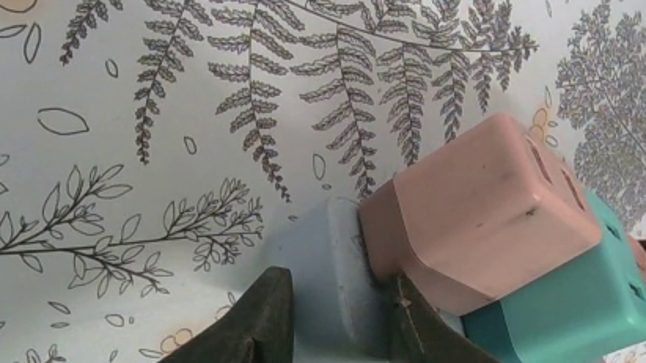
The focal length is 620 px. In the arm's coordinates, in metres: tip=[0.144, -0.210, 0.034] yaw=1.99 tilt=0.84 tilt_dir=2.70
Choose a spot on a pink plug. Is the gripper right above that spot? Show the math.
Pink plug: pixel (495, 216)
Spot straight below the gripper: (337, 284)
Error right in the image ≈ 0.021 m
Error up in the image ≈ 0.021 m
Image right, in the arm's axes = (cos(yaw), sin(yaw)) = (cos(1.99), sin(1.99)) = (-0.407, 0.913)
Image up, in the arm's axes = (-sin(yaw), cos(yaw)) = (-0.913, -0.407)
Move = error right · image right + error up · image up = 0.021 · (-0.407, 0.913) + 0.021 · (-0.913, -0.407) = (-0.028, 0.011) m
Goal = tip + move = (0.144, -0.210) + (-0.028, 0.011) = (0.116, -0.199) m
Length of the move = √((-0.028)² + 0.011²) = 0.030 m
Lined up (within 0.02 m)? 0.030 ≥ 0.02, so no
